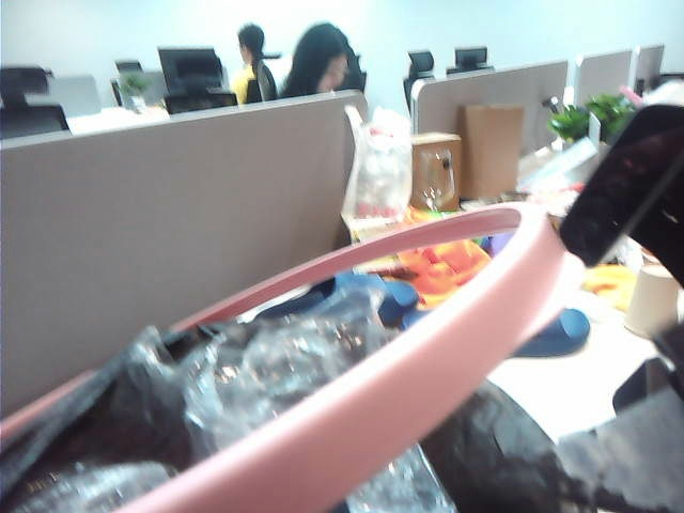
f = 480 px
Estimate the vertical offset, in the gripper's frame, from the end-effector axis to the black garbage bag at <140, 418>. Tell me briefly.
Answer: Move 0.087 m down.
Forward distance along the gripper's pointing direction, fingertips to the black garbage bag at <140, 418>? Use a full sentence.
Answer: The approach depth from the fingertips to the black garbage bag at <140, 418> is about 0.088 m.
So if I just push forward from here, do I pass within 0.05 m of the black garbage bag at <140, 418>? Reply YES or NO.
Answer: NO
